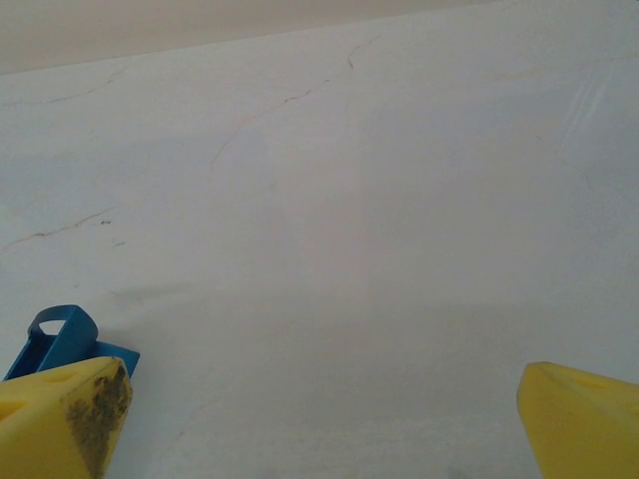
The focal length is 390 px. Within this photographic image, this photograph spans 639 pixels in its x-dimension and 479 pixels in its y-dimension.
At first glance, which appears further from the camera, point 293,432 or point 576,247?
point 576,247

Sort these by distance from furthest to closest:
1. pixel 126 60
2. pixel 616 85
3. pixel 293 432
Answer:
pixel 126 60 → pixel 616 85 → pixel 293 432

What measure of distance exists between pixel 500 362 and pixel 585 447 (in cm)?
9.1

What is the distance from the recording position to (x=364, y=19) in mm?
391

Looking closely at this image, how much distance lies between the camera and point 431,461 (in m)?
0.14

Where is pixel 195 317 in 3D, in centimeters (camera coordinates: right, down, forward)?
(-5.9, 3.8, 18.9)

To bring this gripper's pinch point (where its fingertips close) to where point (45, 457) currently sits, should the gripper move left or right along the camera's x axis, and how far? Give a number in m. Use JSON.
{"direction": "left", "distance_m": 0.049}

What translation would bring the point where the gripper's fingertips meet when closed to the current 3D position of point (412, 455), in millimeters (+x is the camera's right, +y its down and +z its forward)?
(33, 45, 47)

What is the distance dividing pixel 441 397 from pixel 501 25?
12.98 inches

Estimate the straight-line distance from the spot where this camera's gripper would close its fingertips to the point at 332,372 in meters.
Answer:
0.07

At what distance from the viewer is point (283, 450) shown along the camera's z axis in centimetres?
14.7

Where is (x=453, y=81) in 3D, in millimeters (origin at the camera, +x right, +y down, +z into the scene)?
(102, -119, 292)

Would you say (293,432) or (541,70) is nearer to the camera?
(293,432)

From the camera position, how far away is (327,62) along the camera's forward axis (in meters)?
0.33

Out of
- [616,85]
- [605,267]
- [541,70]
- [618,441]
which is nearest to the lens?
[618,441]

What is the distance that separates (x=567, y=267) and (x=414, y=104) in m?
0.15

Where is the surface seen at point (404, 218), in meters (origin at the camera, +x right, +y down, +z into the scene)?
(0.047, -0.012, 0.213)

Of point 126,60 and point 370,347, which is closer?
point 370,347

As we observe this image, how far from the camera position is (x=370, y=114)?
278 millimetres

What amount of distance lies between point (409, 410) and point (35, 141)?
341mm

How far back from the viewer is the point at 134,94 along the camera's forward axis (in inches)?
13.43

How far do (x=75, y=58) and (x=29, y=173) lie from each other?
20.5cm

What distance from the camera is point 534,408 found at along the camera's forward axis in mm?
88

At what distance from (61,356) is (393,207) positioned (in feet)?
0.56

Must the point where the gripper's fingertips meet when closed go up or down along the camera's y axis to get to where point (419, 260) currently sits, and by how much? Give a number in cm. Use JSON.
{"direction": "up", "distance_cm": 2.3}

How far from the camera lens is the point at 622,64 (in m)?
0.28

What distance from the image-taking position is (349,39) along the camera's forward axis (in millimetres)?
354
